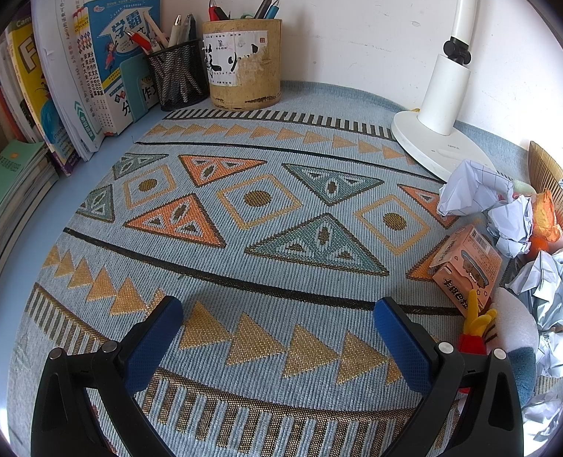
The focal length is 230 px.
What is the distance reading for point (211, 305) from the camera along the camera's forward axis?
111 mm

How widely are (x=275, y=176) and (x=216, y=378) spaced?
142 mm

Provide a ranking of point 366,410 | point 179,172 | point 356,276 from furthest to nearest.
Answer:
point 179,172
point 356,276
point 366,410

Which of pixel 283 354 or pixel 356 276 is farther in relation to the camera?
pixel 356 276

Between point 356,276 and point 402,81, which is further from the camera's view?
point 402,81

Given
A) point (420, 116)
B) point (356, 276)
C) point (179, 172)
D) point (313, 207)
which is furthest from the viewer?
point (420, 116)

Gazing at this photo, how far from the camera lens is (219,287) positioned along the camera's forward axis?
0.118m

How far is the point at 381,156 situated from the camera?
0.197 meters

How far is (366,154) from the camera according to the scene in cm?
19.7

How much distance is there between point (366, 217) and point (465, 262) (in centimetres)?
7.5

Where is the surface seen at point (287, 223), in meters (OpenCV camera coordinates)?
(0.004, -0.003, 0.145)

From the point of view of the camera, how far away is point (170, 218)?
147 millimetres

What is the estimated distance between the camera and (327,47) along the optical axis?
23.8 centimetres

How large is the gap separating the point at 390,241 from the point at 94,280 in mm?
202

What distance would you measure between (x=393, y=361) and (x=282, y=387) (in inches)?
2.27

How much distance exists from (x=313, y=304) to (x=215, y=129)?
203 mm

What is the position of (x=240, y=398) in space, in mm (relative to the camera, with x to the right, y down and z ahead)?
(-19, 78, 83)

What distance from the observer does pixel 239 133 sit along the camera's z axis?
214 millimetres

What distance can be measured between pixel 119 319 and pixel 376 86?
388 mm

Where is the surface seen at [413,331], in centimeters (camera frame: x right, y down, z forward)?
(5.2, 4.0, 7.2)

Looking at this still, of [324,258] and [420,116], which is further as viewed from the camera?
[420,116]

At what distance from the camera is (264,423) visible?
0.246 feet

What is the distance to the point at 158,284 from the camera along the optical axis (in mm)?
117
